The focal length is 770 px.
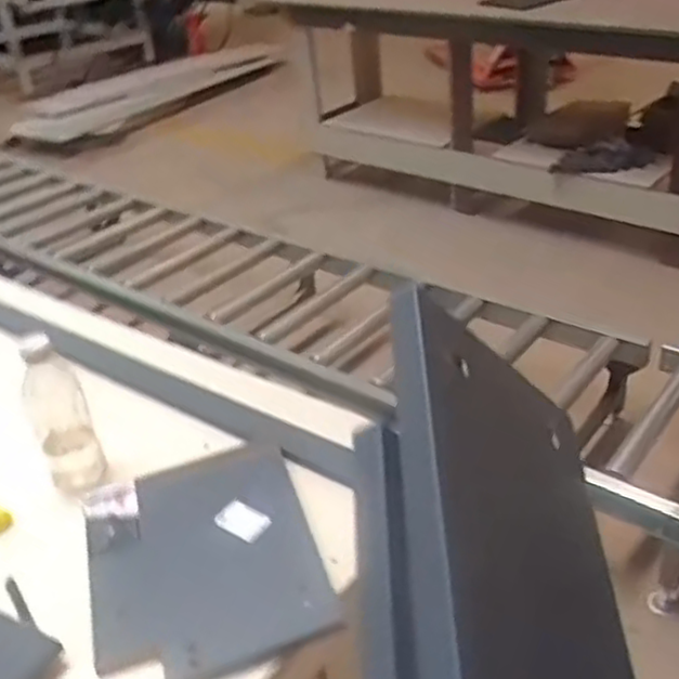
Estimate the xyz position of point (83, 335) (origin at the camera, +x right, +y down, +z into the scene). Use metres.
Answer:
(-0.468, -0.008, 1.443)

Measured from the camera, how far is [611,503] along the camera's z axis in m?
1.578

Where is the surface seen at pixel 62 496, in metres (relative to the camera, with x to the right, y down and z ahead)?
(-0.380, 0.216, 1.080)

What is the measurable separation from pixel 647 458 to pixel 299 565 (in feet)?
4.427

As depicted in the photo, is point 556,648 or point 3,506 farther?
point 3,506

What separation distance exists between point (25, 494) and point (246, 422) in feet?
1.041

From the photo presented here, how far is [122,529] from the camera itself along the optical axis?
994mm

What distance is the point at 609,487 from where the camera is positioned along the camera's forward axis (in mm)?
1615

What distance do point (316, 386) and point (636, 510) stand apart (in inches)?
36.31

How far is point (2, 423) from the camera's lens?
3.959 ft

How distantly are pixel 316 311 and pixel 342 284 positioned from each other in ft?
0.511

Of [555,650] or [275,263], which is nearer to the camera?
[555,650]

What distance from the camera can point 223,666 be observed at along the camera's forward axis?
2.705ft

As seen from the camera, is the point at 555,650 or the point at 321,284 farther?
the point at 321,284

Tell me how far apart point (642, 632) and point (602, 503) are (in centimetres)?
31.7

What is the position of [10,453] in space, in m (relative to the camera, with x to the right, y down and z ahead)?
(-0.479, 0.166, 1.152)

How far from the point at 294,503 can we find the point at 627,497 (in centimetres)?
85.9

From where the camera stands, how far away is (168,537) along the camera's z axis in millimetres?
969

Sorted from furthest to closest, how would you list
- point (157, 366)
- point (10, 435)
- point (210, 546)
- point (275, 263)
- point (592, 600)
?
point (275, 263)
point (157, 366)
point (10, 435)
point (210, 546)
point (592, 600)

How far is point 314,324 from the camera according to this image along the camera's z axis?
277.8cm

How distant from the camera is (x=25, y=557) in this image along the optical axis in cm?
99.1

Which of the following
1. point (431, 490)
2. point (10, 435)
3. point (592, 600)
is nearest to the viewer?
point (431, 490)

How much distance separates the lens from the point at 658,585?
1701 mm
